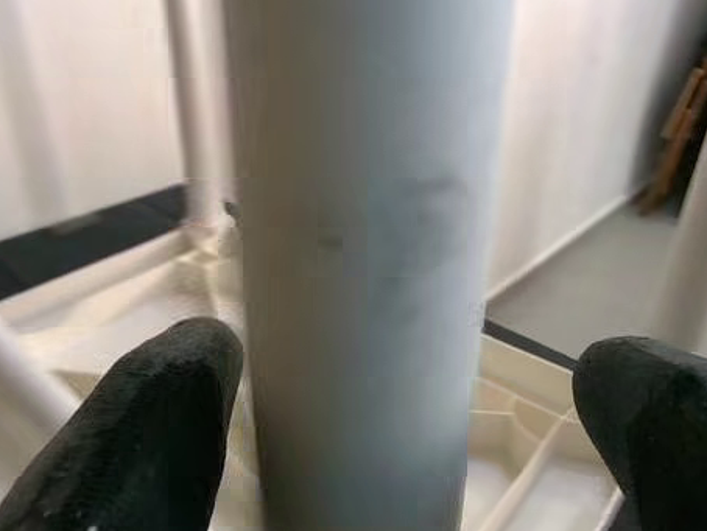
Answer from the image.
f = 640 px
### Quick one: depth of the spot at pixel (260,136)?
6.8 cm

### Could you estimate how far the spot at pixel (323,75) is from the camera?
6.2 cm

### what is distance of the spot at pixel (334,369) to the camera
7.5 cm

